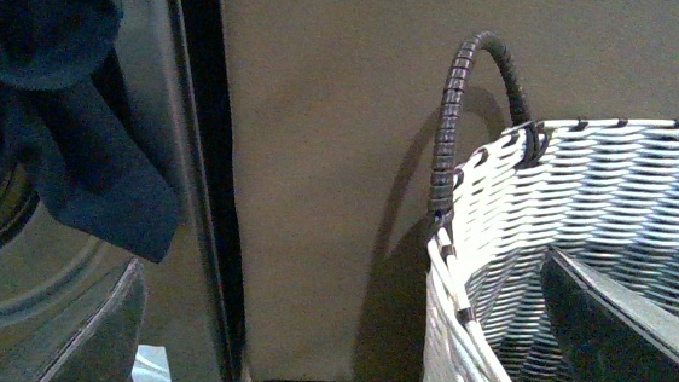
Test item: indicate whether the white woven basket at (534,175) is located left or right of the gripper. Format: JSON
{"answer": "right"}

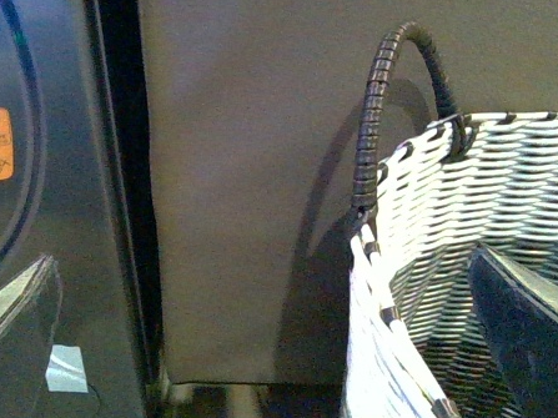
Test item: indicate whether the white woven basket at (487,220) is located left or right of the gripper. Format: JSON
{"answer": "right"}

